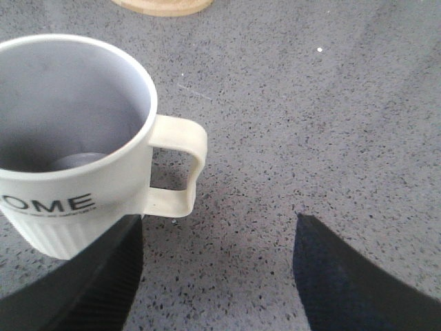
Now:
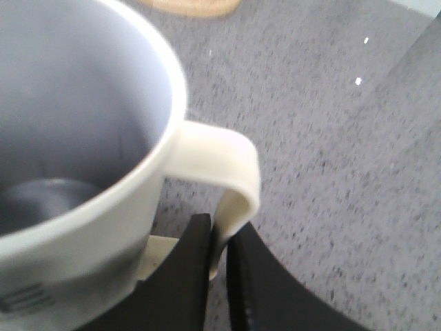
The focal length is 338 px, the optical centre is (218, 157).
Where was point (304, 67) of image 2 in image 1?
[272, 44]
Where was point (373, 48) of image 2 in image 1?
[334, 18]
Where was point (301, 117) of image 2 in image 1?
[270, 86]
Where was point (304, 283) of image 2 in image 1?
[272, 201]
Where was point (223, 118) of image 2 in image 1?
[208, 95]
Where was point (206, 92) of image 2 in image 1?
[193, 77]
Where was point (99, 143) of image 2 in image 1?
[121, 121]
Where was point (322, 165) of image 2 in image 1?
[287, 121]
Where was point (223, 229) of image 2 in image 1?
moved
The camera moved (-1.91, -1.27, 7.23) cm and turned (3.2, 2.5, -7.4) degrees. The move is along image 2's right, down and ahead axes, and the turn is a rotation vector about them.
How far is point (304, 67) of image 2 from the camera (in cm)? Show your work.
In image 1: (272, 44)
Lens distortion: small
Corrected for the turn = (272, 44) rotated by (-3.2, -2.5, 7.4) degrees = (269, 72)
Disparity in x = 269 - 304 = -35 px
Pixels from centre = 269 - 218 = 51 px
Depth = (focal length * move right - pixels from centre * move ahead) / disparity = (338 * (-1.91) - 51 * 7.23) / (-35) = (-645.58 - 368.73) / (-35) = -1014.31 / (-35) = 29.0 cm
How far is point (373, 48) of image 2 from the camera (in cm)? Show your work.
In image 1: (334, 18)
Lens distortion: small
Corrected for the turn = (334, 18) rotated by (-3.2, -2.5, 7.4) degrees = (331, 56)
Disparity in x = 331 - 373 = -42 px
Pixels from centre = 331 - 218 = 113 px
Depth = (focal length * move right - pixels from centre * move ahead) / disparity = (338 * (-1.91) - 113 * 7.23) / (-42) = (-645.58 - 816.99) / (-42) = -1462.57 / (-42) = 34.8 cm
